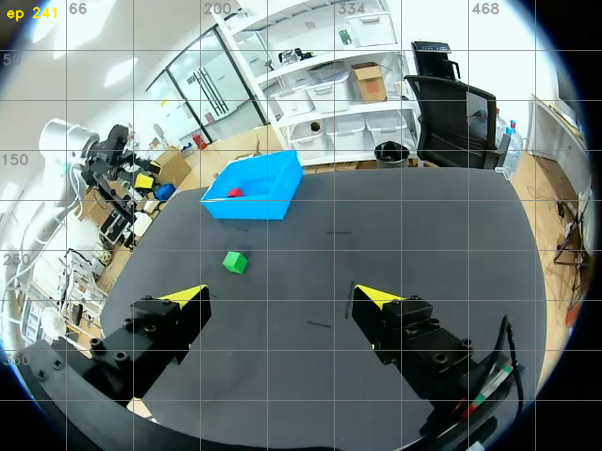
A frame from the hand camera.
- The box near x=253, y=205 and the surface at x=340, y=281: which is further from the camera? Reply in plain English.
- Of the box near x=253, y=205 and the surface at x=340, y=281, the one with the larger depth is the box near x=253, y=205.
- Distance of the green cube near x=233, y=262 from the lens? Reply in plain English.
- The green cube near x=233, y=262 has a depth from the camera of 13.7 inches.
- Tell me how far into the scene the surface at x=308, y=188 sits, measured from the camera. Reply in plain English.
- The surface at x=308, y=188 has a depth from the camera of 18.0 inches.
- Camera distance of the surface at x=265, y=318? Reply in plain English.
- The picture puts the surface at x=265, y=318 at a depth of 11.1 inches.
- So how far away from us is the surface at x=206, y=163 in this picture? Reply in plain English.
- The camera is separated from the surface at x=206, y=163 by 121.2 inches.
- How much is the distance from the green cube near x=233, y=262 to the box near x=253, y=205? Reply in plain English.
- The green cube near x=233, y=262 and the box near x=253, y=205 sit about 5.0 inches from each other.
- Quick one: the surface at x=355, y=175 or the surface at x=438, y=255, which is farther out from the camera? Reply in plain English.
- Out of the surface at x=438, y=255 and the surface at x=355, y=175, the one further from the camera is the surface at x=355, y=175.
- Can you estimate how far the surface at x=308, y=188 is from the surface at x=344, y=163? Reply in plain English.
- The surface at x=344, y=163 and the surface at x=308, y=188 are 50.1 inches apart.
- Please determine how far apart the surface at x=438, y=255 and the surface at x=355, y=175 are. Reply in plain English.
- The distance from the surface at x=438, y=255 to the surface at x=355, y=175 is 10.2 inches.
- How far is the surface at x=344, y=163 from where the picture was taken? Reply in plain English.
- The surface at x=344, y=163 is at a depth of 62.7 inches.
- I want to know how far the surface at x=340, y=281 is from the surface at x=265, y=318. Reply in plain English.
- The estimated distance from the surface at x=265, y=318 to the surface at x=340, y=281 is 5.0 inches.
